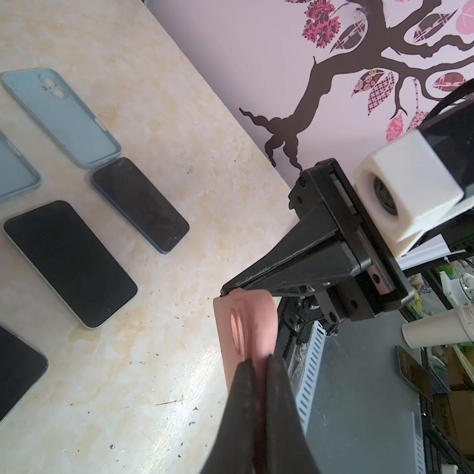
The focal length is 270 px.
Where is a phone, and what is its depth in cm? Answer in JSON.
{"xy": [50, 232], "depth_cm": 30.7}
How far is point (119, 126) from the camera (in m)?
0.45
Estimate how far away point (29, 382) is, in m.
0.25
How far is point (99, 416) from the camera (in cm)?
27.3
